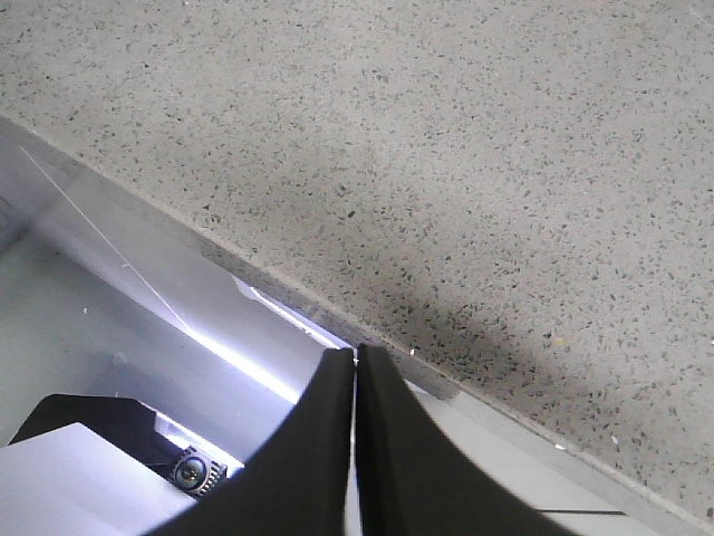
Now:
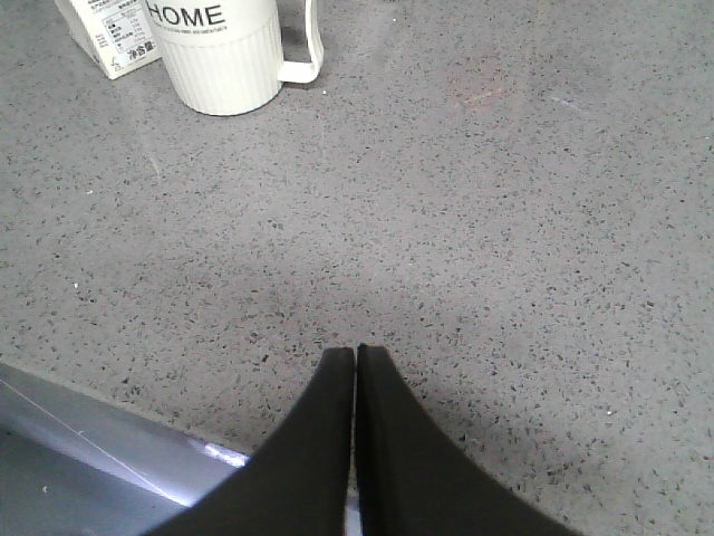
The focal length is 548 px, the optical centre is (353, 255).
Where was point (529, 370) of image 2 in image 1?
[631, 278]
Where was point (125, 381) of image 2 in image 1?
[203, 205]
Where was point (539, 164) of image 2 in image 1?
[687, 60]
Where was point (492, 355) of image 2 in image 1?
[593, 256]
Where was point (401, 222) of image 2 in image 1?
[517, 96]
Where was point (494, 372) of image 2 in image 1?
[592, 273]
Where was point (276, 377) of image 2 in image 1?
[357, 233]
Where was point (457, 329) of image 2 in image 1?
[560, 222]
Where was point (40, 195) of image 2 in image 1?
out of view
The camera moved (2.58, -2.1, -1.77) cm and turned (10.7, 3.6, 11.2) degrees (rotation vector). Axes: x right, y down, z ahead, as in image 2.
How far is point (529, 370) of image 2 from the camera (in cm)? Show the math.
Match in image 1: (631, 278)
Lens distortion: small
Without the rotation = (631, 278) rotated by (-10.7, -3.6, -11.2) degrees = (602, 328)
Parallax in x = 602 - 529 = 73 px
Pixels from centre = 602 - 353 = 249 px
Depth = (focal length · move right - pixels from centre · move ahead) / parallax = (548 · 2.58 - 249 · (-1.77)) / 73 = (1413.84 - (-440.73)) / 73 = 1854.57 / 73 = 25.4 cm
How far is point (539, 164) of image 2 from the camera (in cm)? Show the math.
Match in image 1: (687, 60)
Lens distortion: small
Without the rotation = (687, 60) rotated by (-10.7, -3.6, -11.2) degrees = (595, 121)
Parallax in x = 595 - 539 = 56 px
Pixels from centre = 595 - 353 = 242 px
Depth = (focal length · move right - pixels from centre · move ahead) / parallax = (548 · 2.58 - 242 · (-1.77)) / 56 = (1413.84 - (-428.34)) / 56 = 1842.18 / 56 = 32.9 cm
